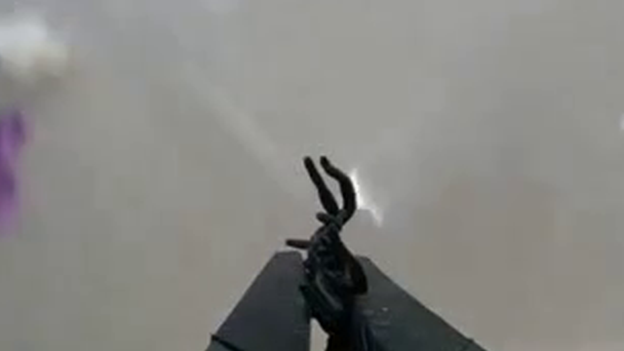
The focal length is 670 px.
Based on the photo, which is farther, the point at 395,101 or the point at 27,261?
the point at 27,261

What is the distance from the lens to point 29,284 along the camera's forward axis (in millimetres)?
222

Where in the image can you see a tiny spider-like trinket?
(333,255)

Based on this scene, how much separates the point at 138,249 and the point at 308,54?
0.082m

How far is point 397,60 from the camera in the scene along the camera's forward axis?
0.197 m

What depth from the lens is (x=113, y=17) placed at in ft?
0.709

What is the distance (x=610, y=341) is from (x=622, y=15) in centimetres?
8.8

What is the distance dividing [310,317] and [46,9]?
179mm

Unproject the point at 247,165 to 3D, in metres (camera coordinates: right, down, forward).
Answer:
(-0.020, -0.003, 0.206)

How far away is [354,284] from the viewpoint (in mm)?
96

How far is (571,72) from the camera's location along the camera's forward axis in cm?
18.7

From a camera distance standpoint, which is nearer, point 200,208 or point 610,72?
point 610,72

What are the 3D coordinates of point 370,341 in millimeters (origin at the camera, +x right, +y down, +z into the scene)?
(7, 20, 82)

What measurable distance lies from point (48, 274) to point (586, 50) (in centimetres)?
18.0

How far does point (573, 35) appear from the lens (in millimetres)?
187

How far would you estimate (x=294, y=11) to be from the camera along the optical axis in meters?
0.203

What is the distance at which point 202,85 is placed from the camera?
0.687 ft

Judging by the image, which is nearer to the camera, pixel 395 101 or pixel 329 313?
pixel 329 313
